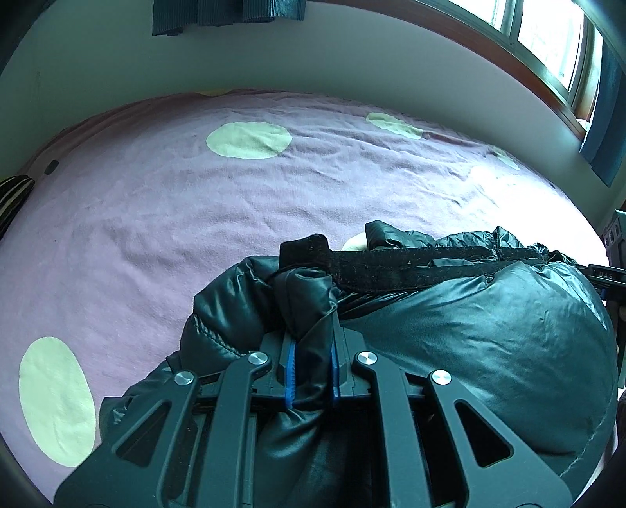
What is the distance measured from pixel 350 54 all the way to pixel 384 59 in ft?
0.25

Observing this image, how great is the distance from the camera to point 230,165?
0.754 ft

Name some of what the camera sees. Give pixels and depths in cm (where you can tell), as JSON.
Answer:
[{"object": "shiny black padded jacket", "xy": [489, 351]}, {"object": "purple bedsheet", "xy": [234, 219], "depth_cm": 18.7}, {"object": "black fuzzy band", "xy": [391, 265]}]

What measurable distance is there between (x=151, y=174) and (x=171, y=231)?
10.2cm

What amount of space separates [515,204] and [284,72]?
508 millimetres

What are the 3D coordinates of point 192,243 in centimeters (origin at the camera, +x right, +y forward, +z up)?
(-9.0, 16.5, 0.6)

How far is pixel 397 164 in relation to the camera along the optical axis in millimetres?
284

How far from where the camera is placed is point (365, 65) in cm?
39.5

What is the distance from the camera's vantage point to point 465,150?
0.38 meters

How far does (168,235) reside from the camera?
0.539 feet

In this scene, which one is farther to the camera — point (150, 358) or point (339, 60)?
point (339, 60)

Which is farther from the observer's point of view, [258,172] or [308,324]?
[258,172]

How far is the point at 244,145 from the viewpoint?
0.848 ft

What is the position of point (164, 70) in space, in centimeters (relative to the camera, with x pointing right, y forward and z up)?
(-32.0, 33.4, 38.6)

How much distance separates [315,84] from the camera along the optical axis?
1.400ft

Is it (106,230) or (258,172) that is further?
(258,172)

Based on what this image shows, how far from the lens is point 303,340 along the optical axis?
93 millimetres

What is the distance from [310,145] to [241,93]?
0.810 ft
